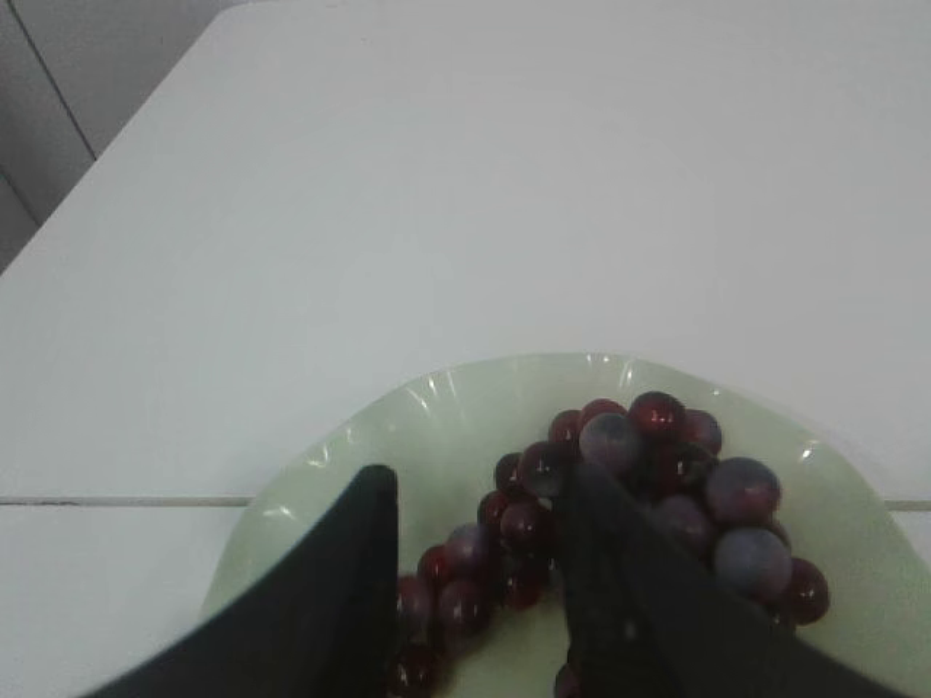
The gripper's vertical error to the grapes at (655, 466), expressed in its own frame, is 0.042 m down.
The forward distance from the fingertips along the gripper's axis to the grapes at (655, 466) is 0.089 m.
